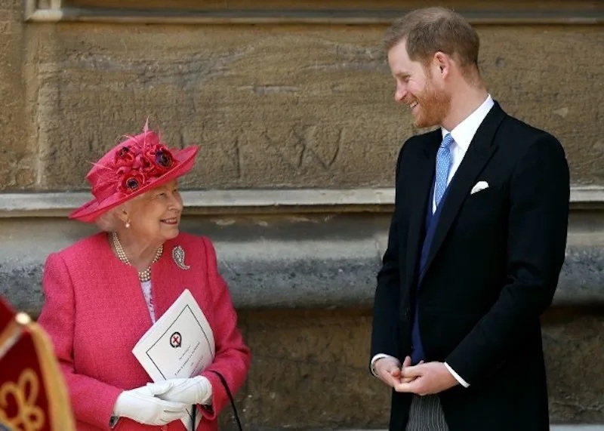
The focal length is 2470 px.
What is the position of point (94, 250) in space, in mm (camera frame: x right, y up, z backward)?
(-570, -98, -6785)

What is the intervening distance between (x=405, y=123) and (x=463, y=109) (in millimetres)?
2849

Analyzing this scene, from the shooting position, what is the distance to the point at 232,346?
23.1 feet

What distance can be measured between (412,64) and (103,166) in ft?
3.26

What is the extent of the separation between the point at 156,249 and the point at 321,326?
214 cm

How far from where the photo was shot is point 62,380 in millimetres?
3768

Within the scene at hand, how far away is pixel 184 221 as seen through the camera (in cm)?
887

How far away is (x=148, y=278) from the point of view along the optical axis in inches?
269

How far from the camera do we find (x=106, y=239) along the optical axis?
691cm

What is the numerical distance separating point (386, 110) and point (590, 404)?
4.34ft

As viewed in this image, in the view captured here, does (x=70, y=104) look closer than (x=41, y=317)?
No

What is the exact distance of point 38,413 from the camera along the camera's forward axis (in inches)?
147

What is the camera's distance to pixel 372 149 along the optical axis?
356 inches

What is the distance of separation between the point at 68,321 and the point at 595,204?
118 inches

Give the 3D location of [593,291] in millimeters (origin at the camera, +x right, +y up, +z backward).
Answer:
(1046, -274, -8867)

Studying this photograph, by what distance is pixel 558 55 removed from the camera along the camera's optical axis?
30.0 feet

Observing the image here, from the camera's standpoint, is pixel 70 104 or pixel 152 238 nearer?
pixel 152 238

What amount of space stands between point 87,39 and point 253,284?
1055mm

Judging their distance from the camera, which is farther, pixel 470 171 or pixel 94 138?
pixel 94 138

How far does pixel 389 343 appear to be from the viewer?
6437mm

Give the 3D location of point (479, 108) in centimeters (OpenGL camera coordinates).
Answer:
(45, 27, -624)
